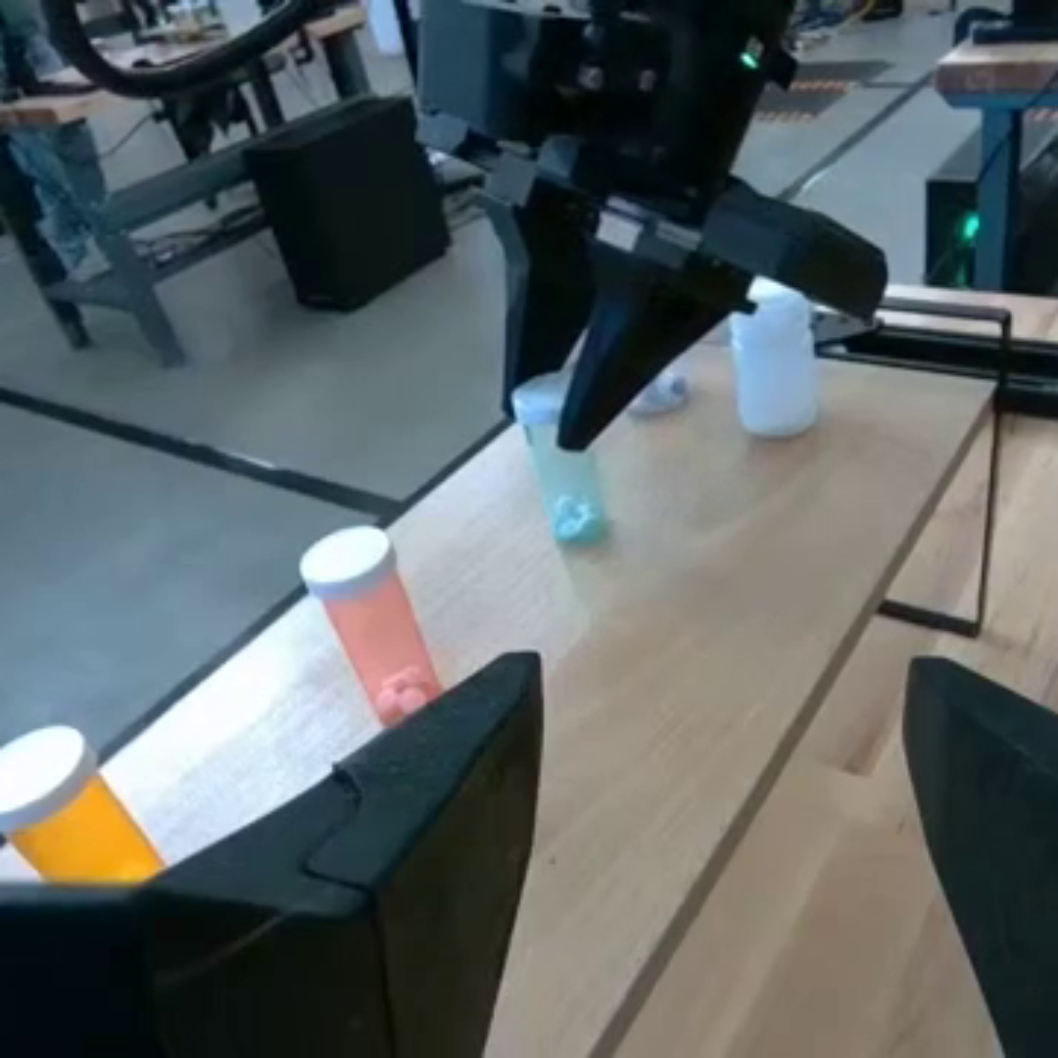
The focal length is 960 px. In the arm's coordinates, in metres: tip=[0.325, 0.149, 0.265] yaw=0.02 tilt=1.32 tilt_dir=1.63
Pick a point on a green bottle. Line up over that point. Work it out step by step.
Green bottle: at (565, 483)
Going straight down, the gripper lands: below the image
Offset right in the image ≈ -0.061 m
Offset up in the image ≈ 0.230 m
Image right, in the arm's axes = (cos(yaw), sin(yaw)) = (cos(0.02), sin(0.02)) = (1.000, 0.020)
Image up, in the arm's axes = (-sin(yaw), cos(yaw)) = (-0.020, 1.000)
Move = offset right × image right + offset up × image up = -0.061 × (1.000, 0.020) + 0.230 × (-0.020, 1.000) = (-0.066, 0.229) m
Goal = tip + move = (0.325, 0.149) + (-0.066, 0.229) = (0.259, 0.378) m
Length of the move = √((-0.066)² + 0.229²) = 0.238 m
Lined up before the move (within 0.02 m)? 0.238 ≥ 0.02, so no
